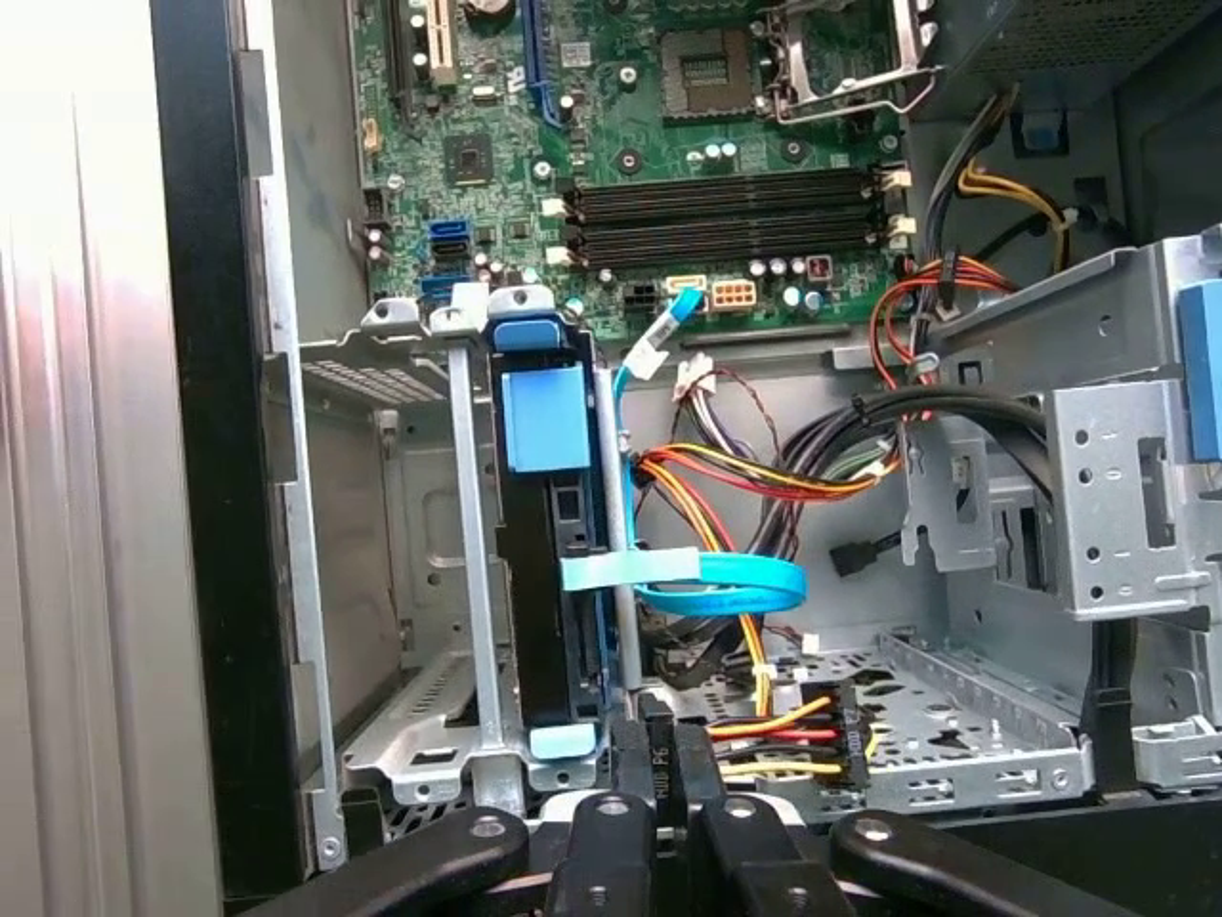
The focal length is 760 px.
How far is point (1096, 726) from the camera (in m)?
0.187
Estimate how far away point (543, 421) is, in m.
0.197
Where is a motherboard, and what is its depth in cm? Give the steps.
Position in the image: (596, 151)
Edge pixels: (363, 170), (902, 170)
Size in pixels = 902 − 363 = 539 px
True size ≈ 23.9 cm
Depth = focal length × true size ÷ size in pixels = 760 × 23.9 ÷ 539 = 33.7 cm
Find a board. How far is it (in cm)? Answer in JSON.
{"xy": [493, 142], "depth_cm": 34.1}
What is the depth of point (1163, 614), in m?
0.207
